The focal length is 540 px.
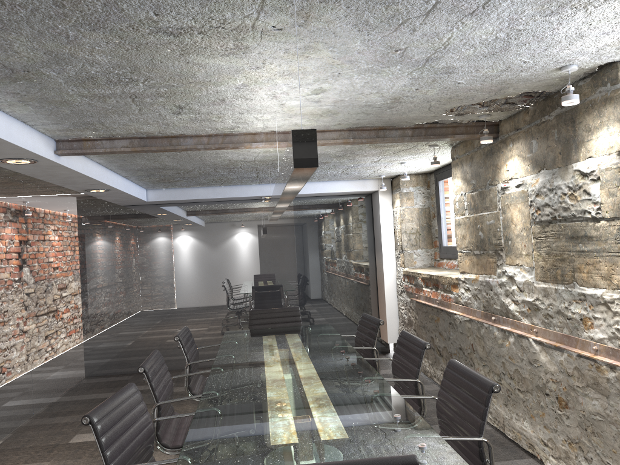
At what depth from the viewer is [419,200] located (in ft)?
20.0

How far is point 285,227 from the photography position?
6673mm

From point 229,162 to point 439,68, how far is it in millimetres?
2548

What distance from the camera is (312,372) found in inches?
116

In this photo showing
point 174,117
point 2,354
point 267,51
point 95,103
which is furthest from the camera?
point 2,354

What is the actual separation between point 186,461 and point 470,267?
9.64ft

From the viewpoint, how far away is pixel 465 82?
2.60 meters

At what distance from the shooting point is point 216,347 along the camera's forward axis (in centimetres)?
654

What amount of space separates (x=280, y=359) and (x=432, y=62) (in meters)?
1.96

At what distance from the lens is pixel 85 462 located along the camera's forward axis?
3.70 m

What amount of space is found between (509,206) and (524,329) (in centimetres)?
79

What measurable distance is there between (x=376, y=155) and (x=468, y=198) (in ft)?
3.00

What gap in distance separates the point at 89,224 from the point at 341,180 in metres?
3.06

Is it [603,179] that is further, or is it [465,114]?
[465,114]

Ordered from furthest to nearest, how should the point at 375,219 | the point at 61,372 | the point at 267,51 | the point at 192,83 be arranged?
the point at 375,219, the point at 61,372, the point at 192,83, the point at 267,51

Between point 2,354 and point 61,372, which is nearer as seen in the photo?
point 2,354

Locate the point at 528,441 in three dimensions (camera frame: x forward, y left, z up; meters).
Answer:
(3.36, -1.37, -1.30)

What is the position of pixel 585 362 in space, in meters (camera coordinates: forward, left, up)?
(2.72, -1.40, -0.66)

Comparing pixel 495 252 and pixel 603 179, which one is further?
pixel 495 252

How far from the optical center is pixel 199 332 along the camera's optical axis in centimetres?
653

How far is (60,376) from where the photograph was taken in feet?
18.4

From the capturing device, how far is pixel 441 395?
2.47m

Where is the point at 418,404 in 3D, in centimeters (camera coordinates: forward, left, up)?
(290, -59, -93)
